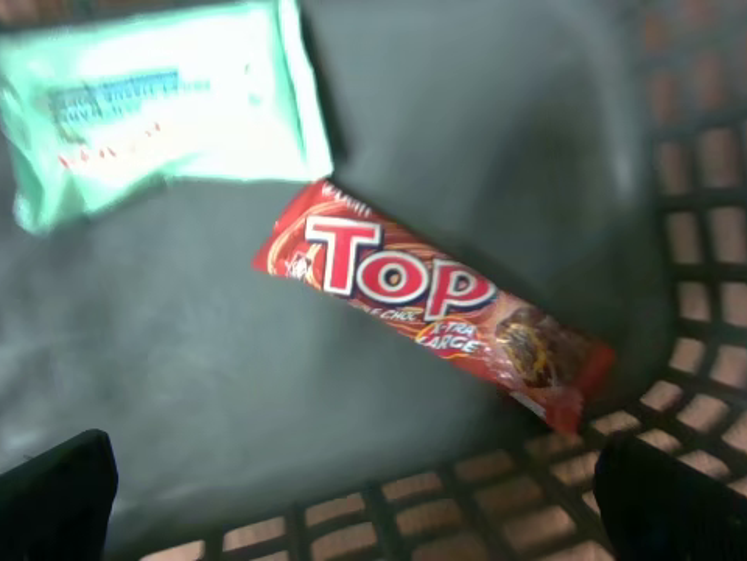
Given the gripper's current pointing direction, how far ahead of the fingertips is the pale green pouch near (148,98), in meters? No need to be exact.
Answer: About 0.14 m.
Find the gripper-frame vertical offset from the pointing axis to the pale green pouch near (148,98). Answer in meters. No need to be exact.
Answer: 0.05 m up.
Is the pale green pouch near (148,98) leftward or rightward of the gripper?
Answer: Left.
